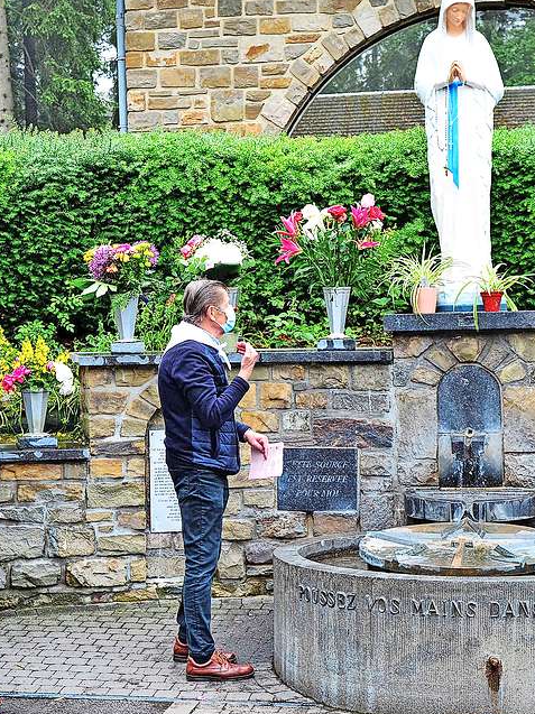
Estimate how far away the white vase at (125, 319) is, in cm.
778.1
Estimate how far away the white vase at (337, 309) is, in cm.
784.8
